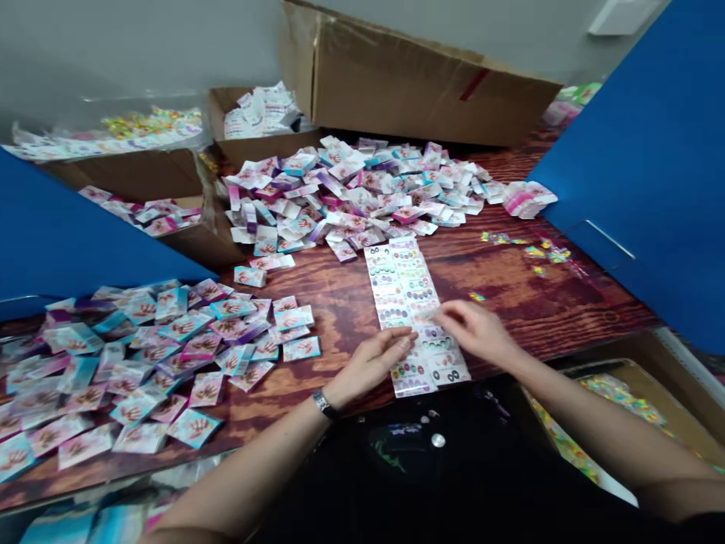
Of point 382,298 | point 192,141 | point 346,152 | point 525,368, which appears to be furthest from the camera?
point 192,141

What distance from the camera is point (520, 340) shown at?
0.424 metres

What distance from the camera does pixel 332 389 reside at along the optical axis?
0.280m

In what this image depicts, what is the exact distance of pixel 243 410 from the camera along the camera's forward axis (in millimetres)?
386

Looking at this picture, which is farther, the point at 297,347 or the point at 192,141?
the point at 192,141

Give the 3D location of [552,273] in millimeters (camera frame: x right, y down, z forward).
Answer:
(439, 6, 508)

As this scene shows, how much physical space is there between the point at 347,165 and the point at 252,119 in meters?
0.497

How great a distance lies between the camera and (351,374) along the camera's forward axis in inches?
11.18

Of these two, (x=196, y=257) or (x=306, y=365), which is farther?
(x=196, y=257)

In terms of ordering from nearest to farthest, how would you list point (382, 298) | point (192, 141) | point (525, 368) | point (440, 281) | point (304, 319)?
point (525, 368)
point (304, 319)
point (382, 298)
point (440, 281)
point (192, 141)

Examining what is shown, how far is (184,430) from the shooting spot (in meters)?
0.362

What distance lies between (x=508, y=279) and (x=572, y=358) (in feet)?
1.271

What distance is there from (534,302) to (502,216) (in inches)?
12.54

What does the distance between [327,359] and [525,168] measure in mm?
926

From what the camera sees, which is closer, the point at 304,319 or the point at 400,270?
the point at 304,319

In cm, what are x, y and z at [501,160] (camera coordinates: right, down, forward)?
(46.7, -49.3, 74.9)

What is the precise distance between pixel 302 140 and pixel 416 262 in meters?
0.552

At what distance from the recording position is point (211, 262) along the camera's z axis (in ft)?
1.617

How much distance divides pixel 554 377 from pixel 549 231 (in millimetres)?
509

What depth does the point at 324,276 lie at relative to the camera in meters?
0.519

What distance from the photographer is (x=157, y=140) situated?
2.063ft

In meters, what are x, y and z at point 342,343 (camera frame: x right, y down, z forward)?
(-0.034, 0.173, 0.432)

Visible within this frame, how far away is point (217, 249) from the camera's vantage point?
1.529ft
